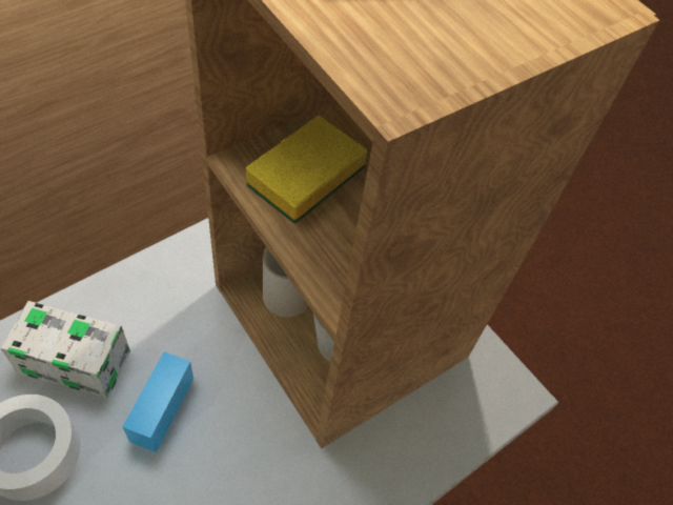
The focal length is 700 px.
Say whether the box located at [66, 348] is located less than 1 m from the camera that shot this. Answer: yes
Please report the distance between the lens and the sponge located at [305, 168]. Reply in plain English. Answer: The camera is 0.71 m from the sponge located at [305, 168].
Let me know the depth of pixel [464, 41]. Reply in plain English. Answer: It's 0.47 m away.
Find the distance between pixel [551, 226] and the camera. Reply in plain English. Answer: I'd estimate 1.95 m.
